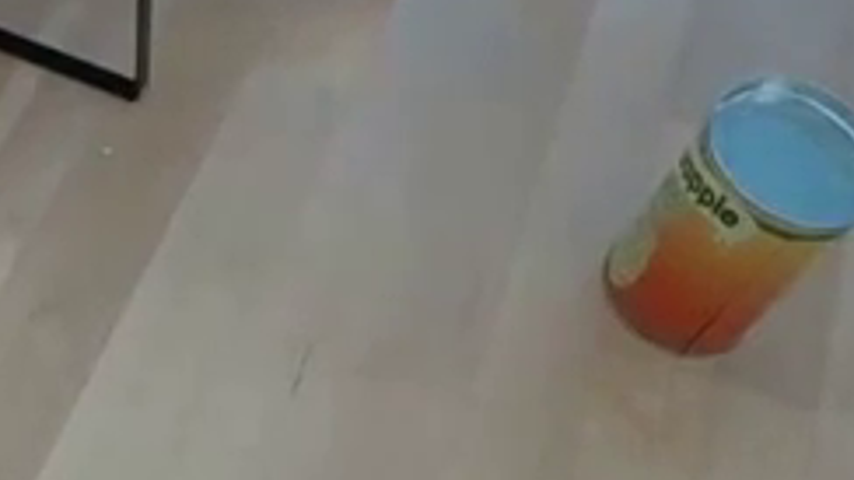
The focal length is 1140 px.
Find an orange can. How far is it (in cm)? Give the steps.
Location: (775, 180)
Edges: (624, 320), (845, 110)
Apparent size = sqrt((845 - 624)^2 + (320 - 110)^2) = 305 px
Physical size ≈ 11.4 cm
Depth = focal length * physical size / apparent size = 1140 * 11.4 / 305 = 42.6 cm
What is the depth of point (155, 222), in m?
0.476
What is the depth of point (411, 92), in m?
0.525
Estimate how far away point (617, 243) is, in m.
0.492
